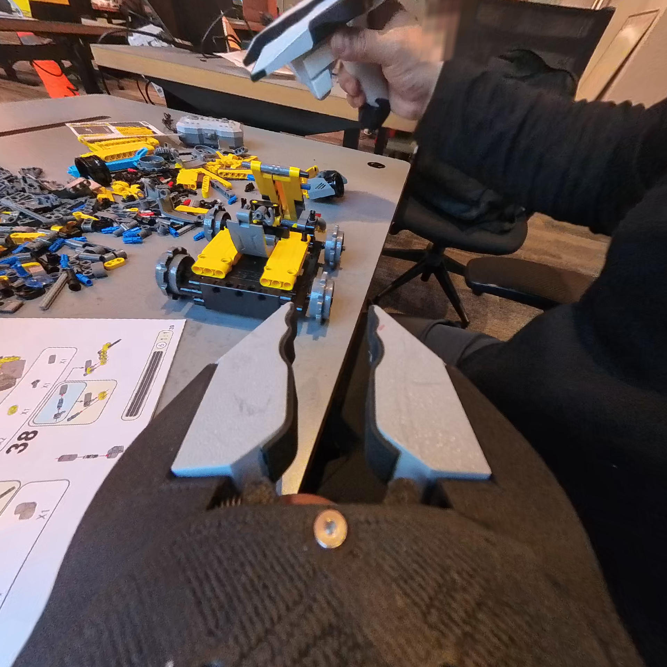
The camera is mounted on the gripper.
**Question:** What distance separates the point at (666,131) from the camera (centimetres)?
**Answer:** 23.7 cm

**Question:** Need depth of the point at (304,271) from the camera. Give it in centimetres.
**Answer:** 22.6 cm

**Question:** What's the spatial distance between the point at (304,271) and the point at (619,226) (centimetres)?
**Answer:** 22.4 cm

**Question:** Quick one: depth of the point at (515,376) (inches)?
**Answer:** 8.8 in

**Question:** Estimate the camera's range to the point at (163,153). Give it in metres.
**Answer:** 0.408 m

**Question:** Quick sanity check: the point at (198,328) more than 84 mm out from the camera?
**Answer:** Yes

